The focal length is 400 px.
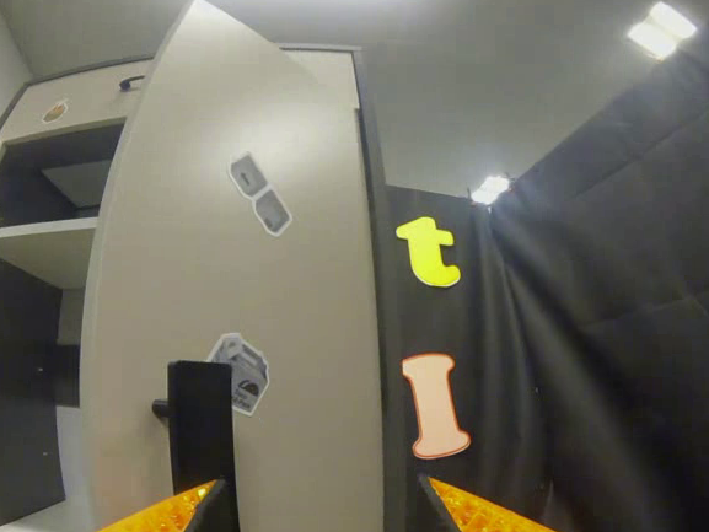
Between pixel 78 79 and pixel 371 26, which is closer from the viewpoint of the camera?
pixel 78 79

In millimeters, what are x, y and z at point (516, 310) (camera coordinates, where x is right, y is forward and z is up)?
(499, 1125, -139)

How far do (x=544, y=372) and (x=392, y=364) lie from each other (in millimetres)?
849

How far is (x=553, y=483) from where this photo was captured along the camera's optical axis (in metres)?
0.84

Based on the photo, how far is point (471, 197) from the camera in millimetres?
1499

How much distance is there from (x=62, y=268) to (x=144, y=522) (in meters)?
0.58

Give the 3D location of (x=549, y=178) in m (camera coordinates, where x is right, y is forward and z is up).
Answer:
(0.591, 1.064, 0.316)

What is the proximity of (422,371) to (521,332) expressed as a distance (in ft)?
1.20

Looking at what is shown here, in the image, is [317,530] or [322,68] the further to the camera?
[322,68]

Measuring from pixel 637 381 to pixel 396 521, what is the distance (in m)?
0.75

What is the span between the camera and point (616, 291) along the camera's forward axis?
806mm

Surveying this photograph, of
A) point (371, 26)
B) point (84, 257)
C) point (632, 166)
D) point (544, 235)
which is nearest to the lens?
point (84, 257)

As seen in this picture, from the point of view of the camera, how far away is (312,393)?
0.959ft

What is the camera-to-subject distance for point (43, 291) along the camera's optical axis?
1.800 ft

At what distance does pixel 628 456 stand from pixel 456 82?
5.589 feet

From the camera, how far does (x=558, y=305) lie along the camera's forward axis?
98.8 cm

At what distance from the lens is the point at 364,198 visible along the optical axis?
0.41m

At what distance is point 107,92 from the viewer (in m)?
0.44

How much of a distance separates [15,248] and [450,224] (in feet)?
3.92

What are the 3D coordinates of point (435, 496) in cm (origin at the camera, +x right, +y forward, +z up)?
(3.1, 11.5, -9.2)

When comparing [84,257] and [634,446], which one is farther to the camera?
[634,446]

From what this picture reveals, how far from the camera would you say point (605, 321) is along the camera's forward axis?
2.706ft

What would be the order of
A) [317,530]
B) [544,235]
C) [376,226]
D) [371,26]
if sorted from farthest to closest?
[371,26]
[544,235]
[376,226]
[317,530]
